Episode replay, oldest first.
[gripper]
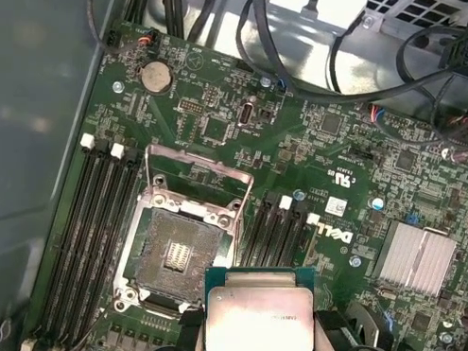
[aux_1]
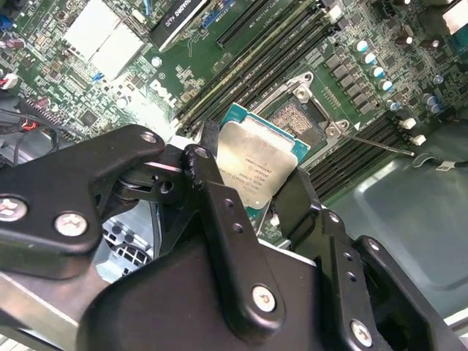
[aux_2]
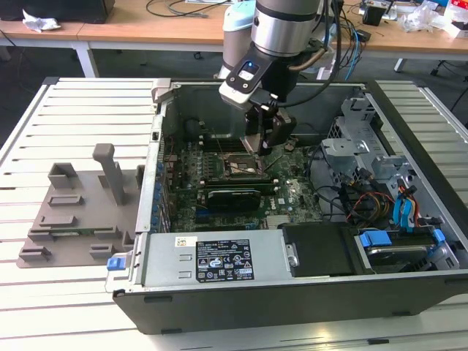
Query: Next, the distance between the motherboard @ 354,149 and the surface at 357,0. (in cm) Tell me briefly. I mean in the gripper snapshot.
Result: Somewhere around 10.4 cm.
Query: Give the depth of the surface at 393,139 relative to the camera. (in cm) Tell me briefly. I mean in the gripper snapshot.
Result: Its depth is about 26.0 cm.
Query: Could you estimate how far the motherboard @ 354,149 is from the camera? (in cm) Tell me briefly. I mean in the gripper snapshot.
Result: Maybe 25.2 cm.
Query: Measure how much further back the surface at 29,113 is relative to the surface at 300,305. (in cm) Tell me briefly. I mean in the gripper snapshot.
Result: Roughly 5.5 cm farther from the camera.
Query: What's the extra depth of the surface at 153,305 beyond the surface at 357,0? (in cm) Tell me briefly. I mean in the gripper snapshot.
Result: About 9.1 cm further away.
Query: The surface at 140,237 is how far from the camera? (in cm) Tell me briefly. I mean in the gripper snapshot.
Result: The depth is 26.4 cm.
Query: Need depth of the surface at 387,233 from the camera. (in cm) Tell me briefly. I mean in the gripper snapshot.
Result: 26.2 cm, roughly.
